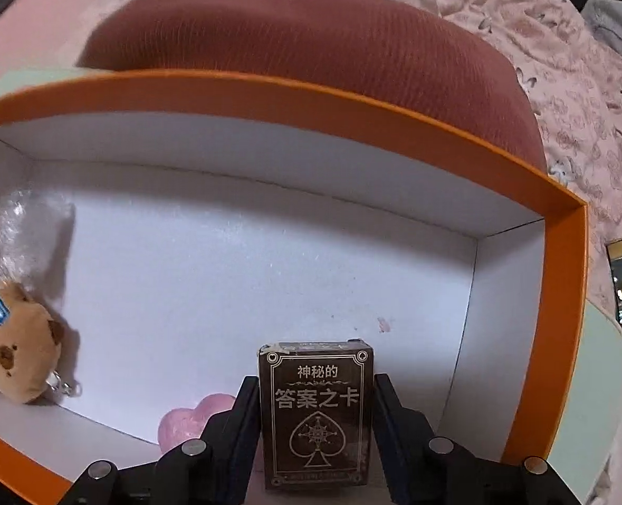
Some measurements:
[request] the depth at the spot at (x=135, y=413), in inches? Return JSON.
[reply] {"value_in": 4.5}
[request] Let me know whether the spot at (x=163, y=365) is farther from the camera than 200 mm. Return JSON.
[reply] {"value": false}
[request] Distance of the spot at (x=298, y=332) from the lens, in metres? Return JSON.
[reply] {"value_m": 0.127}
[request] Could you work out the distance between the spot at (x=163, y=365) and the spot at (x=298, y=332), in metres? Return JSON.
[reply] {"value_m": 0.060}
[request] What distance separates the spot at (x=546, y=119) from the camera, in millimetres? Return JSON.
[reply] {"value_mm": 361}
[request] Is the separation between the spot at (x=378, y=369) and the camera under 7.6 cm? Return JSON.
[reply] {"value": false}
